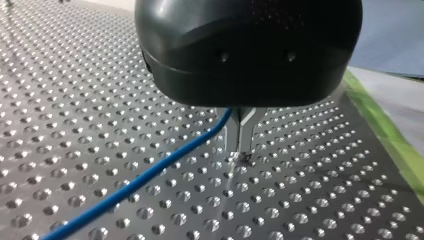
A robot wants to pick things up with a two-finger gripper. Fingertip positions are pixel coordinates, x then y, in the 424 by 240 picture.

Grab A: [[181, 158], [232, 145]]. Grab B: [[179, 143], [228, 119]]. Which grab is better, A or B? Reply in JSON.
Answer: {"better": "A", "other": "slips"}

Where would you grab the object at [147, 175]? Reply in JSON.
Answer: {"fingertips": [[159, 146], [242, 154]]}

